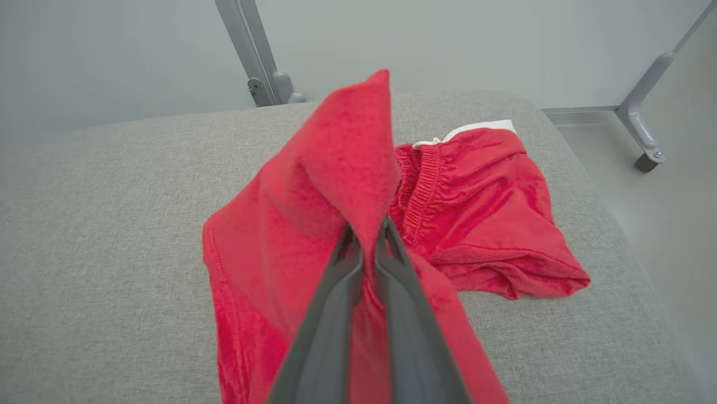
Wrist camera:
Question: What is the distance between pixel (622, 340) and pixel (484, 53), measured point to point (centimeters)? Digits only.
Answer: 63.7

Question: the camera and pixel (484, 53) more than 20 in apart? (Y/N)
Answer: Y

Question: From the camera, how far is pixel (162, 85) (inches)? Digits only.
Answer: 25.6

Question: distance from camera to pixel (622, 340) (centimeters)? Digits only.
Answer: 20.3

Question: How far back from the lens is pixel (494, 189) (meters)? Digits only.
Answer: 0.249

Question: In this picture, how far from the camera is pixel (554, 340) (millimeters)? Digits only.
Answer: 207

